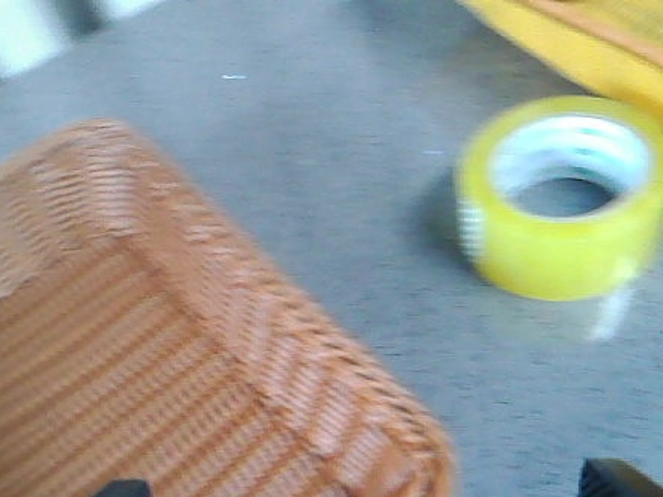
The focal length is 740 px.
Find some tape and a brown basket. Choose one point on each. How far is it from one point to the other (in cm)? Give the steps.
Tape: pixel (598, 142), depth: about 41.9 cm
Brown basket: pixel (100, 332), depth: about 42.3 cm
Difference across the image: about 30.3 cm
Depth difference = 42.3 - 41.9 = 0.4 cm
Total distance = sqrt(difference across the image^2 + depth difference^2) = sqrt(30.3^2 + 0.4^2) = 30.3 cm
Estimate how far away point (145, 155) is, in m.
0.43
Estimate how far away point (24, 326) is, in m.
0.43
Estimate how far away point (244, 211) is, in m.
0.48
